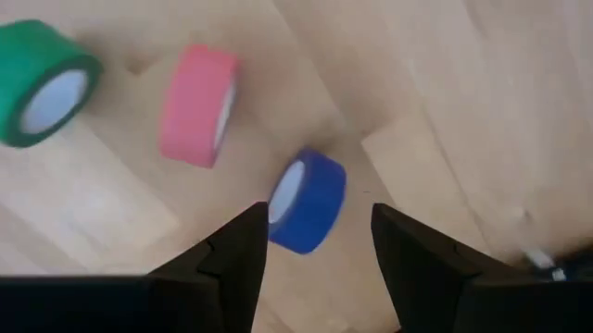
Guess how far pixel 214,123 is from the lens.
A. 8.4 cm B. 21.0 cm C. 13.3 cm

C. 13.3 cm

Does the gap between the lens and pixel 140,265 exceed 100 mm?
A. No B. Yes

B. Yes

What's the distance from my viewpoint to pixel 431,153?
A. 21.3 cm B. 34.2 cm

A. 21.3 cm

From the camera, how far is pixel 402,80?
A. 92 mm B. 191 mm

B. 191 mm

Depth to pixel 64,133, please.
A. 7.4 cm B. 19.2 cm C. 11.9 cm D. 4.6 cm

B. 19.2 cm

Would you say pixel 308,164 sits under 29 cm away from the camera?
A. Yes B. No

A. Yes

